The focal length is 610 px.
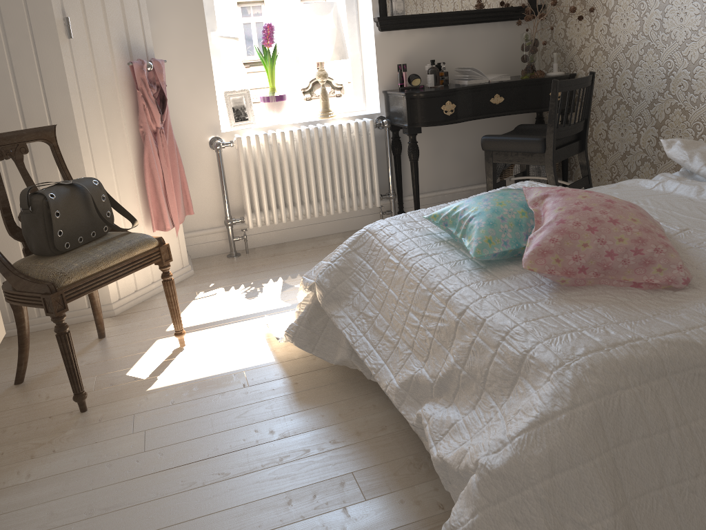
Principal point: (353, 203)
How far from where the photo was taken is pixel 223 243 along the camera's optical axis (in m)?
3.52

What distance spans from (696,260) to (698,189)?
75 centimetres

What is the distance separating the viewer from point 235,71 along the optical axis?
3603mm

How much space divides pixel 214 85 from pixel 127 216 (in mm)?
1212

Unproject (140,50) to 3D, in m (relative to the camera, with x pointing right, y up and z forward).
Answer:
(-1.00, 0.72, 2.87)

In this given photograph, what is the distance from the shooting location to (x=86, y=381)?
2.19 meters

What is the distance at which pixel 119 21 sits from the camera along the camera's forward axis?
9.04ft

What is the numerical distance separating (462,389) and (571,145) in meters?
2.10

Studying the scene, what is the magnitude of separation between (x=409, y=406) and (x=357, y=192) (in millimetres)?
2234

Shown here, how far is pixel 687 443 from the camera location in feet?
3.35

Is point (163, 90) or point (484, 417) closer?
point (484, 417)

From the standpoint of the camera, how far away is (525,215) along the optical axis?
63.2 inches

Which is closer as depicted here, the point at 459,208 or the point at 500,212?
the point at 500,212

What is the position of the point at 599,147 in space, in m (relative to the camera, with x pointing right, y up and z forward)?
(1.43, 0.33, 3.53)

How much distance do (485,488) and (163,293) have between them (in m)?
2.31

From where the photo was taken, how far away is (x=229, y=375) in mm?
2145

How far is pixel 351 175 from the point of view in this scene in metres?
3.52

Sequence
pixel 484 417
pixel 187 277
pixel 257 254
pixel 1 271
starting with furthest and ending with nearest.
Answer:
pixel 257 254 > pixel 187 277 > pixel 1 271 > pixel 484 417

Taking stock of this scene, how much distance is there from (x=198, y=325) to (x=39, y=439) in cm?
81

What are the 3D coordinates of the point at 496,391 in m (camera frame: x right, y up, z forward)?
(0.28, -0.37, 1.21)

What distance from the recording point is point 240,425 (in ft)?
6.06

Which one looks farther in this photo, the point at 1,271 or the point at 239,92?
the point at 239,92

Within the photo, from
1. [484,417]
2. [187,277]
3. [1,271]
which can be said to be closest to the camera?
[484,417]
